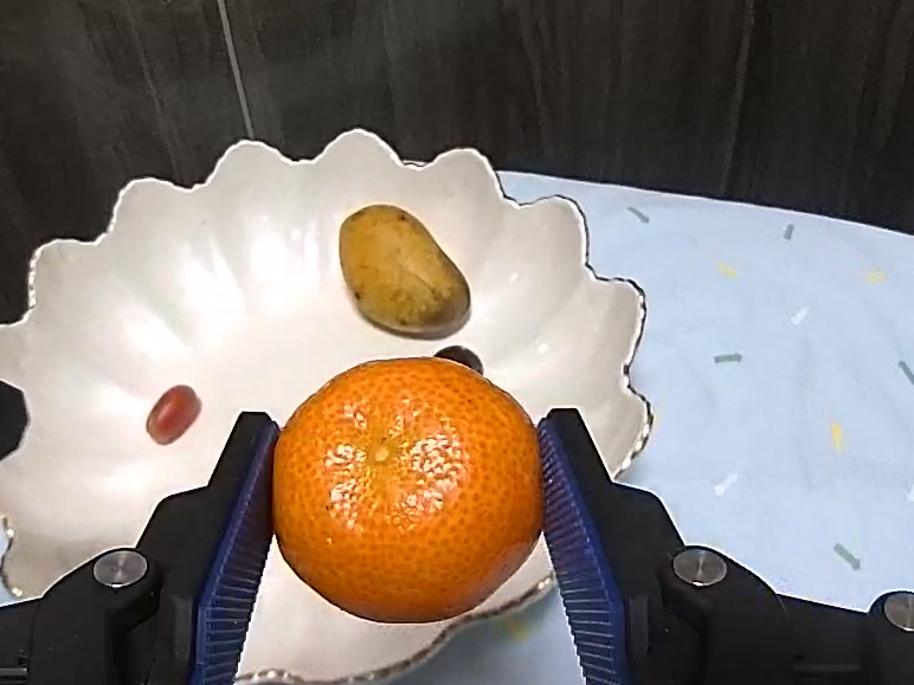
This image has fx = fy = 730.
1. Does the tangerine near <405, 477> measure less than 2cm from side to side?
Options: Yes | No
No
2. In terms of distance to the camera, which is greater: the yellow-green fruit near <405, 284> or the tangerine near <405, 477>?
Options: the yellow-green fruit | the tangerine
the yellow-green fruit
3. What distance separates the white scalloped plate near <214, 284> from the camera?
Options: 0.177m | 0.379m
0.379m
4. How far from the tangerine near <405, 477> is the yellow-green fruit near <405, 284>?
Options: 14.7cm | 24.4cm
24.4cm
